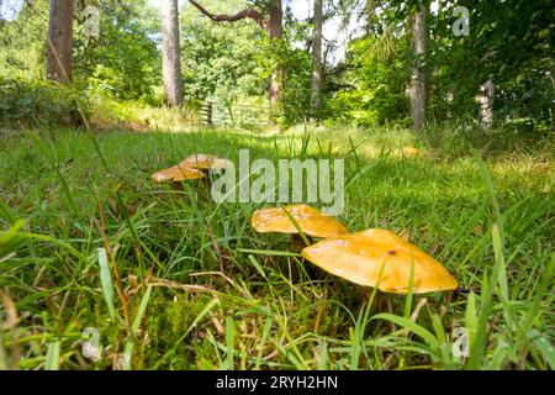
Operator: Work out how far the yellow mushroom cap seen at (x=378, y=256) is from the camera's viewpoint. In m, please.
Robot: Approximately 0.244 m.
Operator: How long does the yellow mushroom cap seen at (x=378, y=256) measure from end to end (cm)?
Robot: That's around 8.8 cm.
